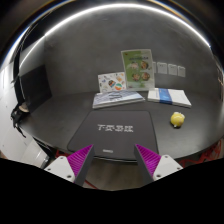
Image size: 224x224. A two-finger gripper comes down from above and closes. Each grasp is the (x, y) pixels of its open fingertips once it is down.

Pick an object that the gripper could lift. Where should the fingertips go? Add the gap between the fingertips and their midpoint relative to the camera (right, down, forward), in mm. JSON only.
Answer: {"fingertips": [[168, 118], [184, 125]], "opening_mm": 85, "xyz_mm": [268, 41, 287]}

